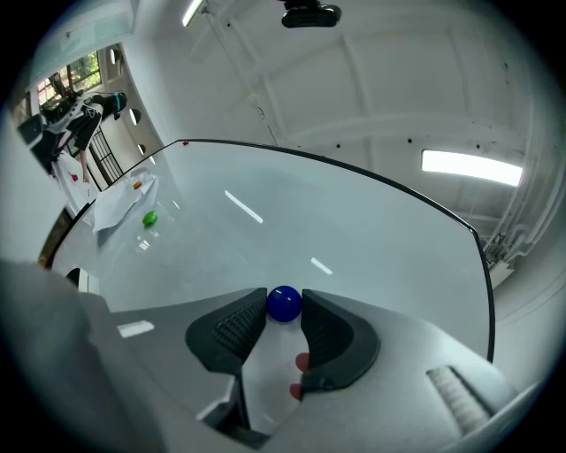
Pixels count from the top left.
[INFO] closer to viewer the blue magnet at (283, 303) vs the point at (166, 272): the blue magnet at (283, 303)
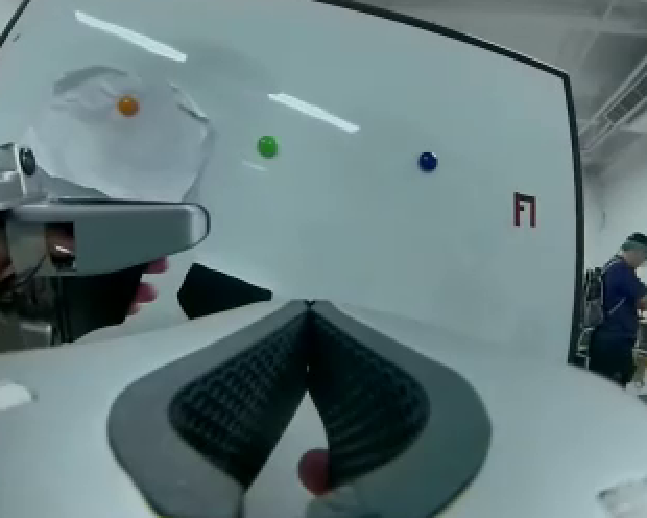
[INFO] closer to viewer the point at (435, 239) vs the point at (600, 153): the point at (435, 239)
